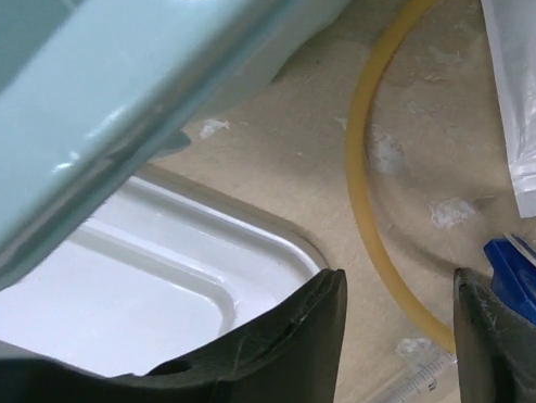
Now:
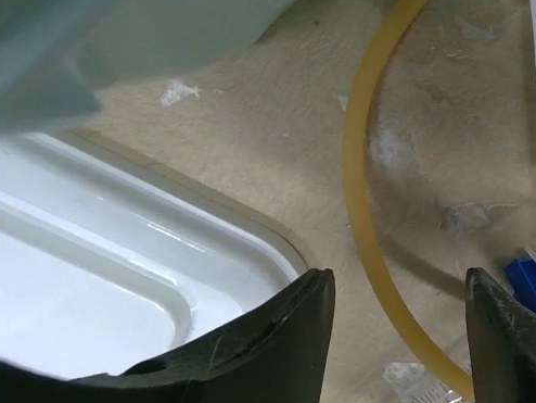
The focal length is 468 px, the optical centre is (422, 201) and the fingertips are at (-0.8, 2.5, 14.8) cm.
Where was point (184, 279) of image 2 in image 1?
[229, 277]
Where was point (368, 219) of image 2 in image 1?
[371, 218]
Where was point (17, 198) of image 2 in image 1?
[97, 220]
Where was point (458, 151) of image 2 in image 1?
[441, 155]
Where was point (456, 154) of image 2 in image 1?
[439, 158]
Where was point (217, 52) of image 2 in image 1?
[243, 93]
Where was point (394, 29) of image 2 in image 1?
[379, 61]
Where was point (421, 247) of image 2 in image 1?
[418, 238]
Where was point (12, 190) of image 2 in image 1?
[93, 214]
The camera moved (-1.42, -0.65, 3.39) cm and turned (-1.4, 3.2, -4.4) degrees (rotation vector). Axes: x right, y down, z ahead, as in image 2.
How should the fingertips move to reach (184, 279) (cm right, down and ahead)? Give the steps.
In image 1: (229, 277)
Lens distortion: small
Without the rotation = (229, 277) rotated by (1.4, -3.2, 4.4) degrees = (193, 251)
Shift in y = 251 - 279 = -28 px
Pixels from centre = 251 - 201 = 50 px
Depth = (focal length × move down - pixels from centre × move ahead) / shift = (468 × (-0.65) - 50 × 3.39) / (-28) = (-304.2 - 169.5) / (-28) = -473.7 / (-28) = 16.9 cm
Right of the camera = (x - centre x) × depth / focal length = (184 - 422) × 16.9 / 468 = -8.6 cm
Down from the camera = (y - centre y) × depth / focal length = (279 - 201) × 16.9 / 468 = 2.8 cm
From the fingertips = (right, down, depth) - fingertips = (-8.6, 2.8, 16.9) - (-0.8, 2.5, 14.8) = (-7.8, 0.3, 2.1) cm
Between the fingers? no
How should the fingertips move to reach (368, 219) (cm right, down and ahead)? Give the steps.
In image 1: (371, 218)
Lens distortion: small
Without the rotation = (371, 218) rotated by (1.4, -3.2, 4.4) degrees = (344, 202)
Shift in x = 344 - 368 = -24 px
Pixels from centre = 344 - 422 = -78 px
Depth = (focal length × move right - pixels from centre × move ahead) / shift = (468 × (-1.42) - (-78) × 3.39) / (-24) = (-664.56 - (-264.42)) / (-24) = -400.14 / (-24) = 16.7 cm
Right of the camera = (x - centre x) × depth / focal length = (368 - 422) × 16.7 / 468 = -1.9 cm
Down from the camera = (y - centre y) × depth / focal length = (219 - 201) × 16.7 / 468 = 0.6 cm
From the fingertips = (right, down, depth) - fingertips = (-1.9, 0.6, 16.7) - (-0.8, 2.5, 14.8) = (-1.1, -1.9, 1.9) cm
Between the fingers? no
